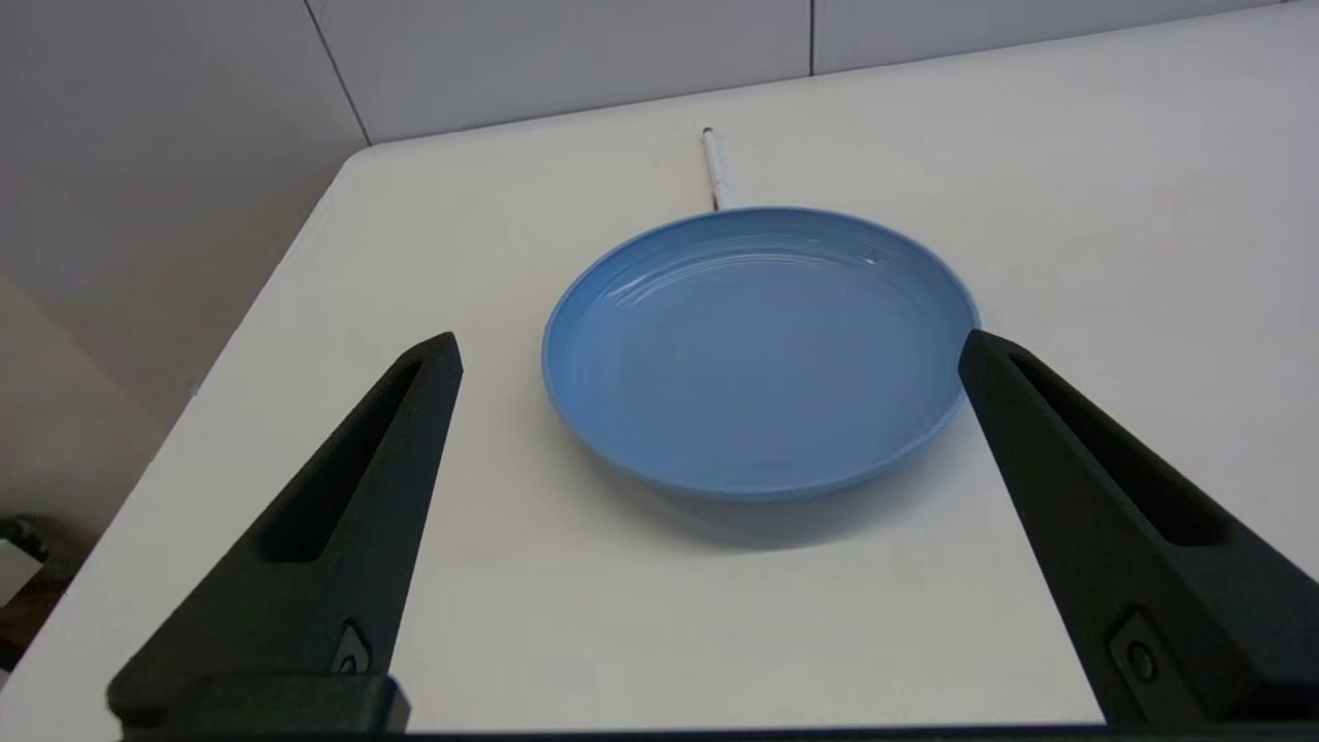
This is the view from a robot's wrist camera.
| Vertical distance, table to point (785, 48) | 2.5 centimetres |
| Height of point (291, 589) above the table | 17.0 centimetres |
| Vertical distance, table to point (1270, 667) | 16.0 centimetres |
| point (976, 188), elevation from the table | 0.0 centimetres |
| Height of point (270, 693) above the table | 17.3 centimetres |
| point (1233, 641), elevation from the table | 16.0 centimetres |
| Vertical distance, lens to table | 22.8 centimetres |
